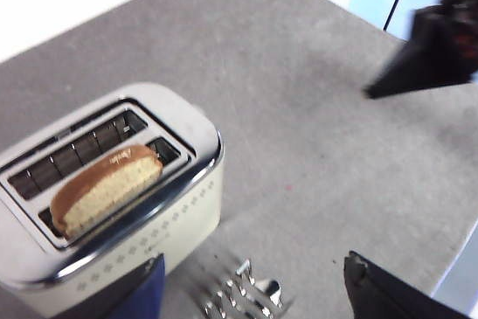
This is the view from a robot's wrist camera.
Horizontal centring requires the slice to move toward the right.
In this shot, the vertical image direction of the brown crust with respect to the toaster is up.
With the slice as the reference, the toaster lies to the left in the picture.
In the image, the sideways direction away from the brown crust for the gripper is right.
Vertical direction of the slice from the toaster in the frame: up
